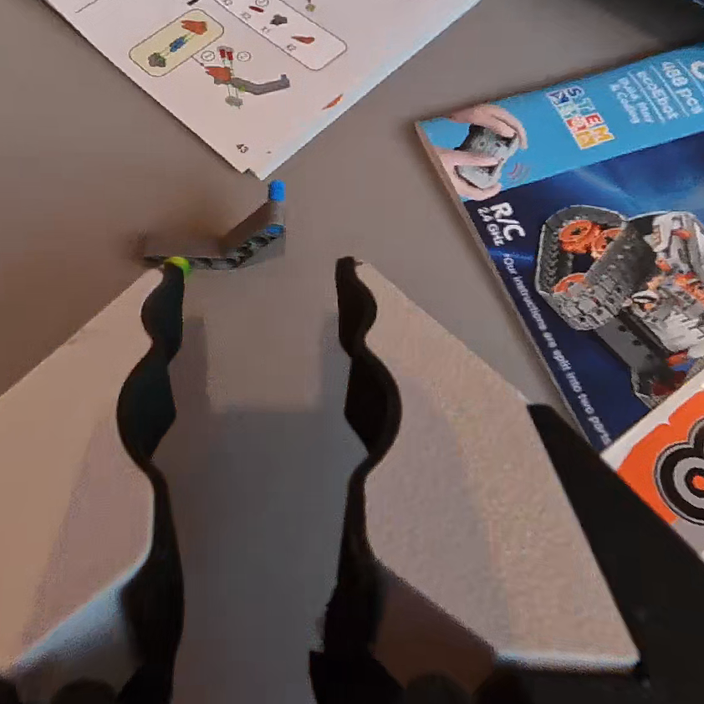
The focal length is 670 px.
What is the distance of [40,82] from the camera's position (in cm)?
23.1

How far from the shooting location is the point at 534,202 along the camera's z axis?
0.223 metres

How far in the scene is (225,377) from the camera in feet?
0.636

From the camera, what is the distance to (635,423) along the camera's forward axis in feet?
0.649

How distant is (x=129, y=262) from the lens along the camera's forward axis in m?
0.206

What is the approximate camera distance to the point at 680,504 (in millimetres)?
190

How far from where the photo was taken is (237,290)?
20.5 cm

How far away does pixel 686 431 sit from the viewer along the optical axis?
0.649 feet
